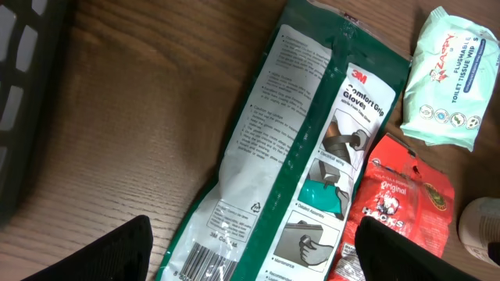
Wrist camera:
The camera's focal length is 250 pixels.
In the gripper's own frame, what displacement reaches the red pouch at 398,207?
12.7 cm to the right, 7.4 cm down and 9.8 cm forward
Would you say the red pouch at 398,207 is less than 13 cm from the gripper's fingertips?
no
